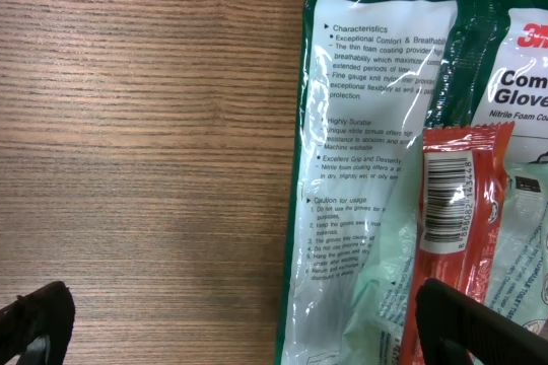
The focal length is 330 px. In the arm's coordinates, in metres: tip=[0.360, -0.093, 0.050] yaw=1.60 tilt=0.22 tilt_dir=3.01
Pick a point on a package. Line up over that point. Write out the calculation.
Package: pixel (373, 41)
Spot straight below the gripper: (239, 225)
Gap right in the picture ≈ 0.050 m
Gap up in the picture ≈ 0.079 m
Picture right, in the arm's axes = (cos(yaw), sin(yaw)) = (cos(1.60), sin(1.60)) = (-0.029, 1.000)
Picture up, in the arm's axes = (-sin(yaw), cos(yaw)) = (-1.000, -0.029)
Move = gap right · picture right + gap up · picture up = 0.050 · (-0.029, 1.000) + 0.079 · (-1.000, -0.029) = (-0.080, 0.048) m
New position = tip + move = (0.360, -0.093) + (-0.080, 0.048) = (0.280, -0.045) m
Length of the move = √((-0.080)² + 0.048²) = 0.093 m
Already lined up (within 0.02 m)? 0.093 ≥ 0.02, so no
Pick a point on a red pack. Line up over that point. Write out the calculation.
Red pack: pixel (464, 172)
Spot straight below the gripper: (239, 225)
Gap right in the picture ≈ 0.067 m
Gap up in the picture ≈ 0.036 m
Picture right, in the arm's axes = (cos(yaw), sin(yaw)) = (cos(1.60), sin(1.60)) = (-0.029, 1.000)
Picture up, in the arm's axes = (-sin(yaw), cos(yaw)) = (-1.000, -0.029)
Move = gap right · picture right + gap up · picture up = 0.067 · (-0.029, 1.000) + 0.036 · (-1.000, -0.029) = (-0.038, 0.066) m
New position = tip + move = (0.360, -0.093) + (-0.038, 0.066) = (0.322, -0.027) m
Length of the move = √((-0.038)² + 0.066²) = 0.076 m
Already lined up (within 0.02 m)? 0.076 ≥ 0.02, so no
